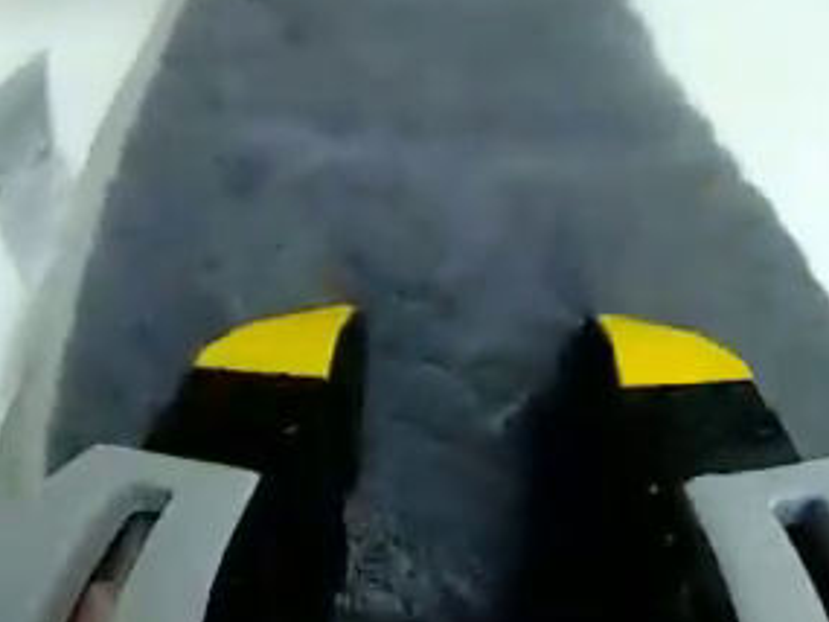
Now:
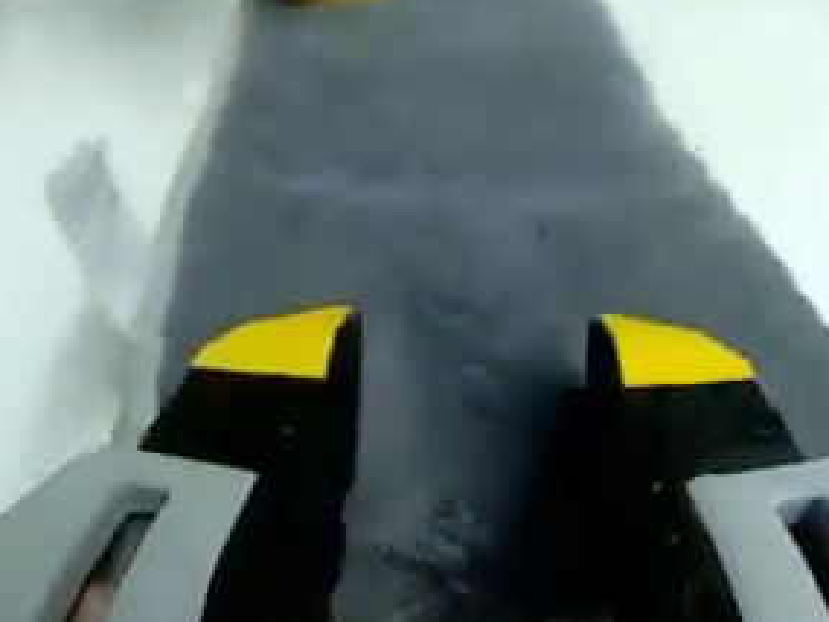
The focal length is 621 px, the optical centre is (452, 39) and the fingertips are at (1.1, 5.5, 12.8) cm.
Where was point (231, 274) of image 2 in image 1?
[174, 236]
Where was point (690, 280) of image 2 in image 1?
[692, 257]
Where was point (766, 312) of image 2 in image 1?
[775, 297]
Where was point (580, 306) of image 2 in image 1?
[572, 287]
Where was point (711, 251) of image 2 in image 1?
[715, 226]
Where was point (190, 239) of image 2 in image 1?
[125, 194]
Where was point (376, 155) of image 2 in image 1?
[344, 107]
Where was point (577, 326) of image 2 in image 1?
[570, 318]
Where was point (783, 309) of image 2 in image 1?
[795, 296]
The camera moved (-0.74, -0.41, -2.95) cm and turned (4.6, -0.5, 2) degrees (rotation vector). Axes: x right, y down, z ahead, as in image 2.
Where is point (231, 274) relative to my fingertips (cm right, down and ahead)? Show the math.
Match in image 1: (174, 236)
Lens distortion: too large to triangulate
Estimated depth ~ 13.8 cm
Right of the camera ~ -5.5 cm
Down from the camera ~ 5.8 cm
Offset = (right, down, depth) - fingertips = (-5.5, 5.8, 13.8) - (1.1, 5.5, 12.8) = (-6.6, 0.3, 1.0) cm
Between the fingers? no
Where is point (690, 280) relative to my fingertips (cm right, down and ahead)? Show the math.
Match in image 1: (692, 257)
Lens distortion: too large to triangulate
Estimated depth ~ 15.4 cm
Right of the camera ~ 6.6 cm
Down from the camera ~ 6.7 cm
Offset = (right, down, depth) - fingertips = (6.6, 6.7, 15.4) - (1.1, 5.5, 12.8) = (5.5, 1.2, 2.6) cm
Between the fingers? no
